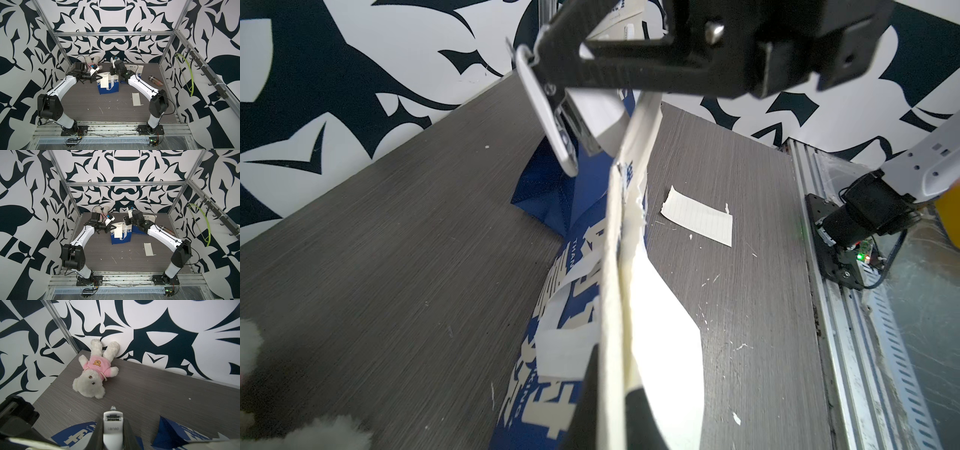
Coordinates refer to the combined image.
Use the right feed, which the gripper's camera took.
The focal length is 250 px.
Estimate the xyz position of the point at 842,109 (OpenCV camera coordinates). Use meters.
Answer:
(0.583, -0.248, 0.623)

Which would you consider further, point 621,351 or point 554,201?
point 554,201

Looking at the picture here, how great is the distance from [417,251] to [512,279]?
125mm

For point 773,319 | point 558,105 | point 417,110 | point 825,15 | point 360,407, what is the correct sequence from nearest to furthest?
point 825,15 → point 558,105 → point 360,407 → point 773,319 → point 417,110

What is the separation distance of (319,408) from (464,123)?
40.5cm

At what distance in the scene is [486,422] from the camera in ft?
0.795

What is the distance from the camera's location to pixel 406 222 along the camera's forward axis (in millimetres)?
340

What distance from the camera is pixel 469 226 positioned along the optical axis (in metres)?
0.356

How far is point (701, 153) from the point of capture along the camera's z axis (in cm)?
57.4

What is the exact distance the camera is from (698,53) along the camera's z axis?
0.307 ft

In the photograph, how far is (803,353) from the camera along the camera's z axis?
1.139 feet

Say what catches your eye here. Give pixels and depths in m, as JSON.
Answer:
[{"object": "stapler", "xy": [548, 113], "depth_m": 0.117}]

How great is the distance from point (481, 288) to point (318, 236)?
20.8 cm

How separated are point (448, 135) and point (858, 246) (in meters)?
0.783

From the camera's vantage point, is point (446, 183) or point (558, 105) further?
point (446, 183)

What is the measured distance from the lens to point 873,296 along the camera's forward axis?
1.411 feet

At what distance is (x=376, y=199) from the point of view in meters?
0.350

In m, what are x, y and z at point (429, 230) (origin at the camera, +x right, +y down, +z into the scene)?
(-0.242, 0.017, 0.340)
